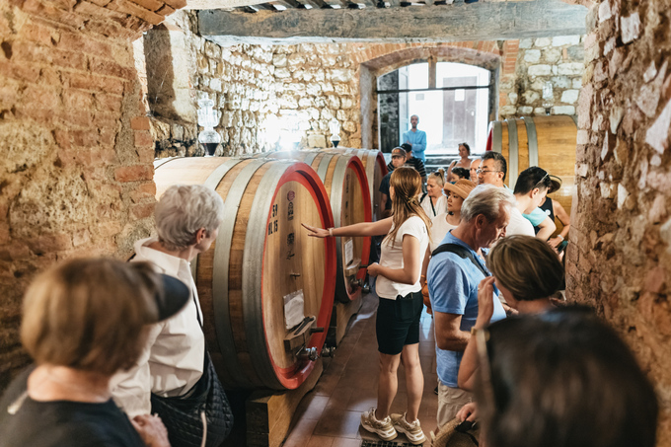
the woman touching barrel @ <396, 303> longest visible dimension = 1.6 metres
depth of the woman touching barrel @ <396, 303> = 3.2 metres
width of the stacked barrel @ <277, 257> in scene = 1.4 metres
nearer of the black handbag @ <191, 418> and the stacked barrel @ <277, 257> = the black handbag
